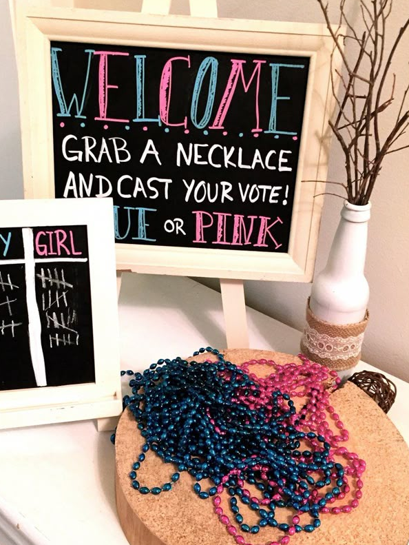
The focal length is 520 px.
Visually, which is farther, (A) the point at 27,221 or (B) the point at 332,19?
(B) the point at 332,19

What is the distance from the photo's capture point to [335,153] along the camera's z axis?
0.84m

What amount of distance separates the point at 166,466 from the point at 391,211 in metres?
0.51

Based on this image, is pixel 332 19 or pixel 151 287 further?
pixel 151 287

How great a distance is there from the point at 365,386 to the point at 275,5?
602mm

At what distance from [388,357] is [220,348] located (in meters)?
0.29

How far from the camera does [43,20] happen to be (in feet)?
2.23

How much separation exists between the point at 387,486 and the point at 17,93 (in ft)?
3.15

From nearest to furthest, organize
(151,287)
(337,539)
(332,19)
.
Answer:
(337,539)
(332,19)
(151,287)

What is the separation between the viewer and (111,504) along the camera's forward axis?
0.63 metres

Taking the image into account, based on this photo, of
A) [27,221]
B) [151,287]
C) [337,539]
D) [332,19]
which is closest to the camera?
[337,539]

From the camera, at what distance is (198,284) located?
42.5 inches

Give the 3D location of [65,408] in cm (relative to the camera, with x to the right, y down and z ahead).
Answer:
(-18, 18, 69)

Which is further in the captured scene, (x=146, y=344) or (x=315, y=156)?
(x=146, y=344)

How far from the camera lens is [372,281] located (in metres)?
0.89

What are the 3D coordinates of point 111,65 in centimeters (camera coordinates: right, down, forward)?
(-13, -28, 71)

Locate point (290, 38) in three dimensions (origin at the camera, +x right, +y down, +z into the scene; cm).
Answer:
(11, -30, 68)

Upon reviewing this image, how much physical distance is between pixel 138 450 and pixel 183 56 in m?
0.51

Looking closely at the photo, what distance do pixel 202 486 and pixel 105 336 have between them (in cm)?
23

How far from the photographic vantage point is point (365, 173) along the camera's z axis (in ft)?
2.23

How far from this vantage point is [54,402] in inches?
27.6

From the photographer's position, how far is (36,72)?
2.32ft

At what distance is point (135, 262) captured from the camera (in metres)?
0.81
